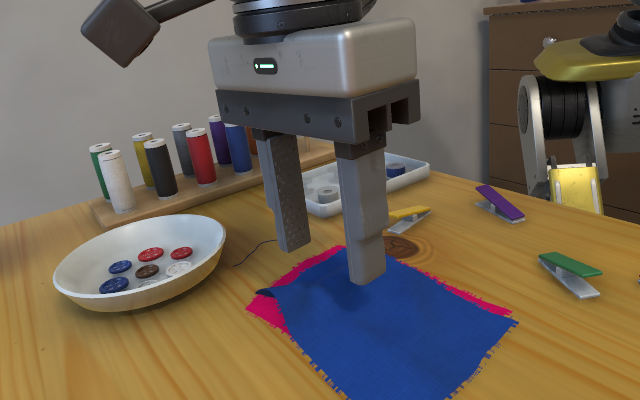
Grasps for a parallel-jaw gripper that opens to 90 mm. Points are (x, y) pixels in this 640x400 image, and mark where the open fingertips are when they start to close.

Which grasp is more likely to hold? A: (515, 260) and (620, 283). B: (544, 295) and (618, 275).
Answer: B

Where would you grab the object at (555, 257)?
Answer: [[518, 279], [610, 263]]

